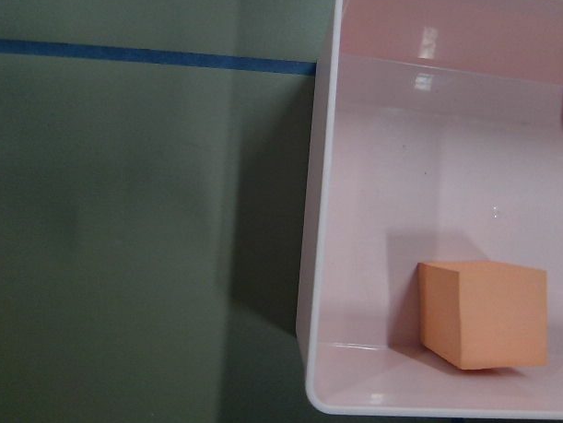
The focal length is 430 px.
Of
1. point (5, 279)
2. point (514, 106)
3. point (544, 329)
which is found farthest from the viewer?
point (514, 106)

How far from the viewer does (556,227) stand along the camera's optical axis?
1.128 feet

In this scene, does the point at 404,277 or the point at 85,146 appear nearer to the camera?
the point at 85,146

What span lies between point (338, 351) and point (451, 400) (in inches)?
3.49

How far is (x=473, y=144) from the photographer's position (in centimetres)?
33.9

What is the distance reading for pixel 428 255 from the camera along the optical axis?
331 mm

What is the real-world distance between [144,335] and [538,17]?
13.20 inches

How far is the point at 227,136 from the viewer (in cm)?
31.9

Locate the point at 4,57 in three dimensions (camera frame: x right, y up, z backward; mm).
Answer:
(-197, 109, -305)

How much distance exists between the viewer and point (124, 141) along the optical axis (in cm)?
31.1

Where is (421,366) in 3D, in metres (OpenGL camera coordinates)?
(0.096, -0.106, -0.292)

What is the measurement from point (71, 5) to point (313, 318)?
0.921 feet

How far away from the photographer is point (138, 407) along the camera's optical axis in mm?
303

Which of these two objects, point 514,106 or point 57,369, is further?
point 514,106

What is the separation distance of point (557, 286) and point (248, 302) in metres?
0.248

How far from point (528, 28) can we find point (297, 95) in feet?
0.526

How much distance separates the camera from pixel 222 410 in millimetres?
309

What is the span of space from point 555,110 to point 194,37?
0.964 feet

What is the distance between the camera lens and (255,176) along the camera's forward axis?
32.0 cm

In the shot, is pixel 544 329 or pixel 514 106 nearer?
pixel 544 329

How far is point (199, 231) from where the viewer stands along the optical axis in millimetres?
314

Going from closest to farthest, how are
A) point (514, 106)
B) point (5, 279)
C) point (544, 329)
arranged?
point (544, 329)
point (5, 279)
point (514, 106)

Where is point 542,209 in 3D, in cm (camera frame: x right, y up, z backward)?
(21.0, 0.1, -34.3)
